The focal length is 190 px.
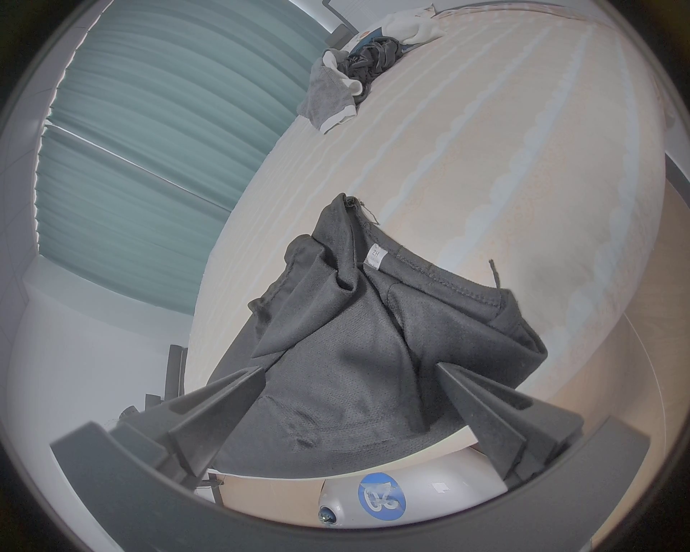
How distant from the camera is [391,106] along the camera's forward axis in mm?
218

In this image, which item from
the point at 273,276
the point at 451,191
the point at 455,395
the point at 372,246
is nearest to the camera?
the point at 455,395

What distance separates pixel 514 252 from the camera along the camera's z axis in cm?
8.0

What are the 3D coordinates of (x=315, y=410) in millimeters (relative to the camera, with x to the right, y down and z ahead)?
(-22, 102, 123)

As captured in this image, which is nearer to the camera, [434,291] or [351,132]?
[434,291]

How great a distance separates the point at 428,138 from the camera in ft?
0.490

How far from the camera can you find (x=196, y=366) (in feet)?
1.814

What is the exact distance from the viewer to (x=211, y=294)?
0.638 m

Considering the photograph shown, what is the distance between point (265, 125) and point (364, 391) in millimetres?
1732

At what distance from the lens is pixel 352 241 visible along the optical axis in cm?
15.7

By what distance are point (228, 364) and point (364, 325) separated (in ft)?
0.894

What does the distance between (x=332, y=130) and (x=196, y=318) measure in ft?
3.396

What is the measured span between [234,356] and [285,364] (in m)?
0.153

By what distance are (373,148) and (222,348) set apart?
47.6 centimetres

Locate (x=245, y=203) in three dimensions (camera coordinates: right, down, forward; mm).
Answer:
(-480, -353, 802)

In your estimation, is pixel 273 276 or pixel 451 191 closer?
pixel 451 191

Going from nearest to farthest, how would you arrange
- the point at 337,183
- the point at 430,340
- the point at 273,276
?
the point at 430,340, the point at 337,183, the point at 273,276

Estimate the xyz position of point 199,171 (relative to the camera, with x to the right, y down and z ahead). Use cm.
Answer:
(-118.6, -85.6, 115.2)

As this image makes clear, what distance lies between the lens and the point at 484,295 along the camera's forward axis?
8.4 centimetres

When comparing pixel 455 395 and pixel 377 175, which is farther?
pixel 377 175

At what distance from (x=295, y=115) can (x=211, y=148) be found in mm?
713

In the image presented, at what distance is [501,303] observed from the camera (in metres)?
0.075

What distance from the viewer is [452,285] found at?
3.90 inches
